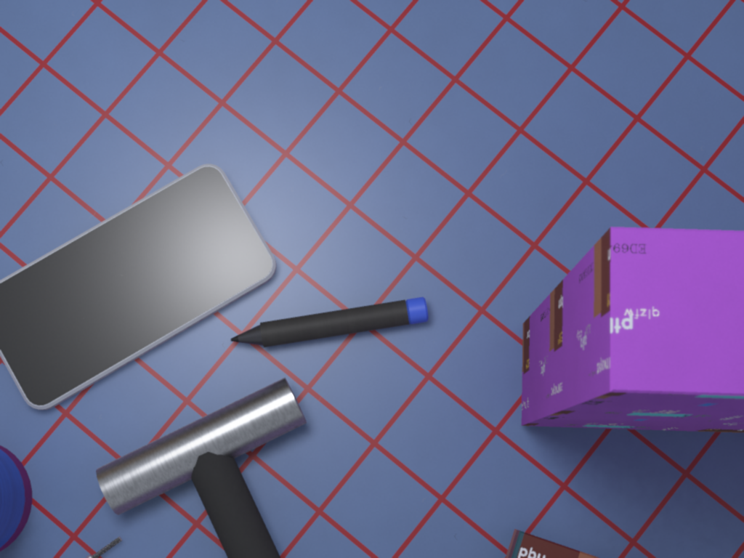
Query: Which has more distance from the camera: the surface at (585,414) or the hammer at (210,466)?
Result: hammer at (210,466)
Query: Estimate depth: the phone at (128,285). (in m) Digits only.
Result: 0.702
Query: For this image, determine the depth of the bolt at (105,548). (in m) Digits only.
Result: 0.685
